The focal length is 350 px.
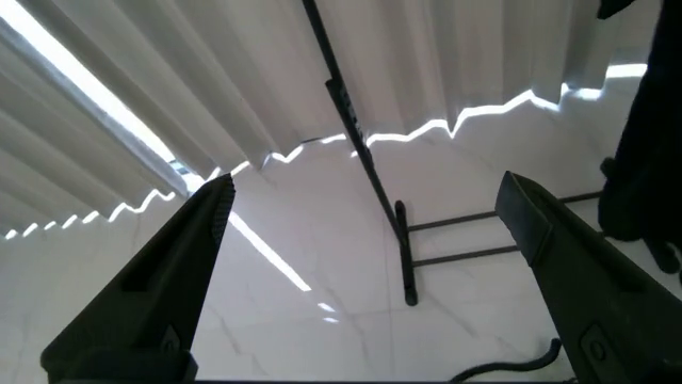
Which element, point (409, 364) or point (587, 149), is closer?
point (409, 364)

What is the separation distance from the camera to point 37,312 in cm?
164.2

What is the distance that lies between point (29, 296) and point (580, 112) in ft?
8.711

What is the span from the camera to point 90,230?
72.54 inches

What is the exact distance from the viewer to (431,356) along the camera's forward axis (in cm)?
100.7

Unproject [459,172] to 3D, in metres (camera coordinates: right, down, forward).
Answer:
(0.472, -0.087, 1.347)

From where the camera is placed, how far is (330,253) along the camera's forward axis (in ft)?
4.319

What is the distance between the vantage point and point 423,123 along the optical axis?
1.524 metres

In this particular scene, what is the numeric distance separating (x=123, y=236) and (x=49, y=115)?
2.119ft

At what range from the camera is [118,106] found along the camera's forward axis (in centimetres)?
137.3

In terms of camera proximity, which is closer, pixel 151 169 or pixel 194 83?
pixel 194 83

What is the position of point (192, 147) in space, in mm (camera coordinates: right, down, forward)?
(-676, -216, 1587)

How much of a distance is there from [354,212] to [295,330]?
49.0cm

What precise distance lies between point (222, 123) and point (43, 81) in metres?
0.643

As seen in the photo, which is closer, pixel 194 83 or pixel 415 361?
pixel 415 361

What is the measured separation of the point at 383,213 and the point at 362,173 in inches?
8.97

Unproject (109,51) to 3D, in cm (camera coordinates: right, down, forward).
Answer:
(-80.2, -49.9, 118.9)

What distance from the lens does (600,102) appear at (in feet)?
4.289

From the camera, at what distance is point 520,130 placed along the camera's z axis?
53.63 inches

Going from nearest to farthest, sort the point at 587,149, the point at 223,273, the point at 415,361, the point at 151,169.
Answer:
the point at 415,361
the point at 587,149
the point at 223,273
the point at 151,169

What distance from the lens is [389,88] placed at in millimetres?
1400

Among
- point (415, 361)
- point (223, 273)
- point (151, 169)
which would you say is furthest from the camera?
point (151, 169)

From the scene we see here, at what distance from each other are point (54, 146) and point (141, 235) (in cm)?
53.6
